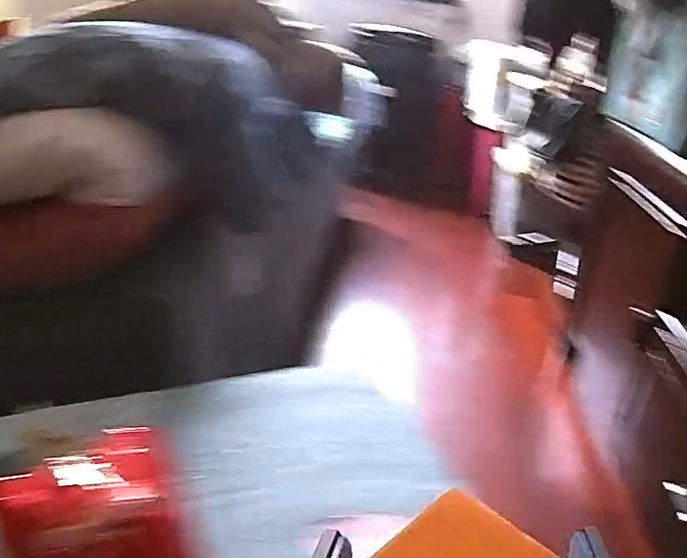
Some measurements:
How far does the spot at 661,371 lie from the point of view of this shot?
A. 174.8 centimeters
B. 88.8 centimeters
B.
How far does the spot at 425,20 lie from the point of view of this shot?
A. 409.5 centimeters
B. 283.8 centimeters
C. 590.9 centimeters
B.
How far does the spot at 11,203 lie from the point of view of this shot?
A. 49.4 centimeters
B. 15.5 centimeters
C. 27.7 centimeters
A.
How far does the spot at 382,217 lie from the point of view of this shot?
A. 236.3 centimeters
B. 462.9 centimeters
A.
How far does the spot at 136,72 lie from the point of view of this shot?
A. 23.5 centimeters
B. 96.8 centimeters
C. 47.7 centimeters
C.
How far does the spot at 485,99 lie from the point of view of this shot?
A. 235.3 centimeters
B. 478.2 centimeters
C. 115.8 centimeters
A.
